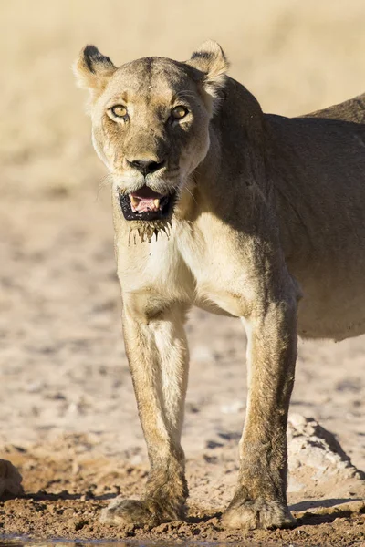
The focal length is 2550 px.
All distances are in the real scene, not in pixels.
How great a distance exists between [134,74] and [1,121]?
87.9 ft

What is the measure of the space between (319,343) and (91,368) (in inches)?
77.3

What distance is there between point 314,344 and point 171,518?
1011cm

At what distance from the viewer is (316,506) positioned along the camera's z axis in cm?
1383

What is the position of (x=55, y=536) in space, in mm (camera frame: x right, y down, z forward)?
(-644, 1332, 12898)

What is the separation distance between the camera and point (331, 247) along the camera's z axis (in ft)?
46.3

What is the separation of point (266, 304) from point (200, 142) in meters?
0.94

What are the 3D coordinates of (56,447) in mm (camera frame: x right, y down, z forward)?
(-845, 1163, 17047)

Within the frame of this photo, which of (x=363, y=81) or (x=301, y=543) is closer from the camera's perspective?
(x=301, y=543)

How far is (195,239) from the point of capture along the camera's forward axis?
496 inches

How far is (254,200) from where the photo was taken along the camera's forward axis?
1279cm

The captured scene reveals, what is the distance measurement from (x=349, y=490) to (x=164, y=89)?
3.47 m

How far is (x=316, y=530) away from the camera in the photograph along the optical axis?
1237 cm

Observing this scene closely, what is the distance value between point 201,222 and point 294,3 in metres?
38.2

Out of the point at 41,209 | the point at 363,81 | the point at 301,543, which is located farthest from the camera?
the point at 363,81

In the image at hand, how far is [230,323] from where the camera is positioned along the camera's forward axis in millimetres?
24250

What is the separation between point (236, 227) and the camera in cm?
1253

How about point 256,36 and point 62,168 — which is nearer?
point 62,168

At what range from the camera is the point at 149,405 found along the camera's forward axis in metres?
13.3

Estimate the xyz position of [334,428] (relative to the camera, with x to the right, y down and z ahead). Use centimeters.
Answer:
(107, 109, 1789)

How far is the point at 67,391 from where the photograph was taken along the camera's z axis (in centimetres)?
1969

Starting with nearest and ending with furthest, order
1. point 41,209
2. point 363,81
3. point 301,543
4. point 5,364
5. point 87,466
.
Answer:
point 301,543, point 87,466, point 5,364, point 41,209, point 363,81
